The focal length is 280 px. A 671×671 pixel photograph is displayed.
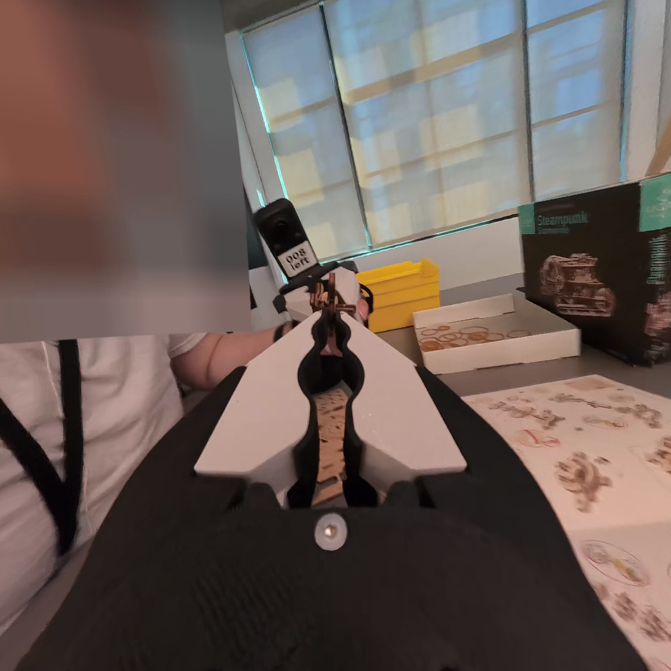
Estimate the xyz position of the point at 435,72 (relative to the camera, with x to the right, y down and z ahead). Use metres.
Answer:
(0.854, -2.248, 2.410)

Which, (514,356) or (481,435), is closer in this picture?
(481,435)

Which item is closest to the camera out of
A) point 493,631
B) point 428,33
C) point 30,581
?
point 493,631

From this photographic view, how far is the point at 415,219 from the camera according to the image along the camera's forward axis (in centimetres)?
277.1

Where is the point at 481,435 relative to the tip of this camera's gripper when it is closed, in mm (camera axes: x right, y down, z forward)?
(39, 39, -81)

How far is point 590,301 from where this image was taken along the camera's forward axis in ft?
1.03

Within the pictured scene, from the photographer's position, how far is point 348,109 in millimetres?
2549

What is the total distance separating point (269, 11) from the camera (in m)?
2.34

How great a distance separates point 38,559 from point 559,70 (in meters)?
3.79

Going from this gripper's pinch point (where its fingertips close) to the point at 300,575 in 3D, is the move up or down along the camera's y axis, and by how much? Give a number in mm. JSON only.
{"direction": "down", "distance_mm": 51}

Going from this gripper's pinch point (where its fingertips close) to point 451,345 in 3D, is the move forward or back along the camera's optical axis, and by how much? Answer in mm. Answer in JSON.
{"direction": "forward", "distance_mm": 272}

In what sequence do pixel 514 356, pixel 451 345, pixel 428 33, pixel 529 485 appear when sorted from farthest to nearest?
pixel 428 33, pixel 451 345, pixel 514 356, pixel 529 485

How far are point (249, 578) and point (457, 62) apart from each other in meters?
3.47

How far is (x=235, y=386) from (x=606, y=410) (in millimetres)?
279

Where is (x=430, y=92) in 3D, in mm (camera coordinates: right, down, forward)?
(831, -2120, 2456)

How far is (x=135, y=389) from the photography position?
0.975 ft

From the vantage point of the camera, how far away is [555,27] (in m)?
2.25

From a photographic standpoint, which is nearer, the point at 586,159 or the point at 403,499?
the point at 403,499

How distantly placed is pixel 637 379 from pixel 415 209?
282.9cm

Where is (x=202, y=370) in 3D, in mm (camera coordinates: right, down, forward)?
(-213, 56, 450)

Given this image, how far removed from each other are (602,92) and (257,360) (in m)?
3.77

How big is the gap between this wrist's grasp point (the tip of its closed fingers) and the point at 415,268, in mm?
597

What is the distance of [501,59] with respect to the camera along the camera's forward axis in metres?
2.34

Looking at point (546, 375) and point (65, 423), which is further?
point (546, 375)

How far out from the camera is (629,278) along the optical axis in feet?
0.85

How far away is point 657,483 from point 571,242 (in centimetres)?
25.9

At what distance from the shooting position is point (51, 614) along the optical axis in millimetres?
195
